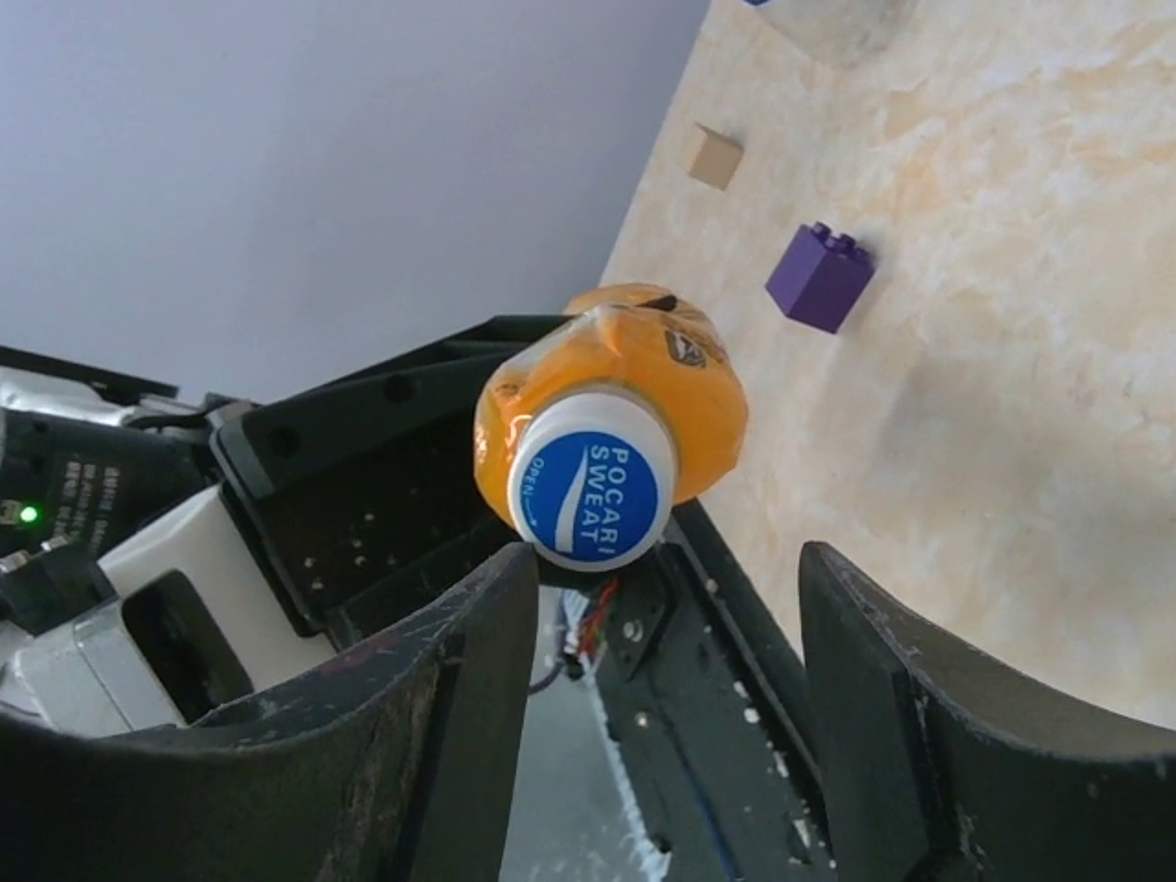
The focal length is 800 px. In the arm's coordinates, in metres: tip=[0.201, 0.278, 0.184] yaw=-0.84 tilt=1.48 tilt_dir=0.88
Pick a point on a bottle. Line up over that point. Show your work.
Bottle: pixel (612, 405)
Where the gripper would land: (670, 556)
Offset right in the image ≈ 0.008 m (as if seen from straight overhead; perspective puts the point's pixel left of the landing spot)
Offset up in the image ≈ 0.024 m
Image right, in the arm's axes = (cos(yaw), sin(yaw)) = (cos(-0.84), sin(-0.84)) = (0.667, -0.745)
Image up, in the arm's axes = (-sin(yaw), cos(yaw)) = (0.745, 0.667)
Move = offset right · image right + offset up · image up = 0.008 · (0.667, -0.745) + 0.024 · (0.745, 0.667) = (0.023, 0.010) m
Target = tip + move = (0.201, 0.278) + (0.023, 0.010) = (0.224, 0.288) m
Length of the move = √(0.023² + 0.010²) = 0.025 m
Lined up before moving (within 0.02 m)? 0.025 ≥ 0.02, so no
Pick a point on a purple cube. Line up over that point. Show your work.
Purple cube: pixel (824, 274)
Where the gripper would land: (670, 556)
Offset right in the image ≈ -0.089 m (as if seen from straight overhead; perspective puts the point's pixel right of the landing spot)
Offset up in the image ≈ 0.206 m
Image right, in the arm's axes = (cos(yaw), sin(yaw)) = (cos(-0.84), sin(-0.84)) = (0.667, -0.745)
Image up, in the arm's axes = (-sin(yaw), cos(yaw)) = (0.745, 0.667)
Move = offset right · image right + offset up · image up = -0.089 · (0.667, -0.745) + 0.206 · (0.745, 0.667) = (0.094, 0.204) m
Target = tip + move = (0.201, 0.278) + (0.094, 0.204) = (0.295, 0.482) m
Length of the move = √(0.094² + 0.204²) = 0.225 m
Lined up before moving (within 0.02 m)? 0.225 ≥ 0.02, so no
